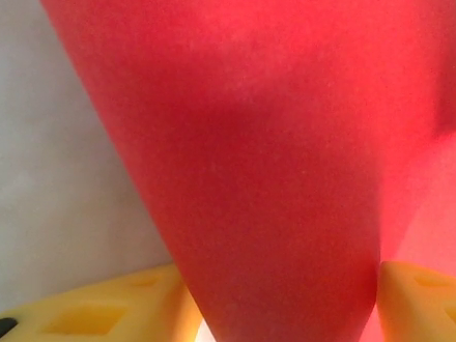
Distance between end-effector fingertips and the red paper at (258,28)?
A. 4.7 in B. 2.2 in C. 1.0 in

B

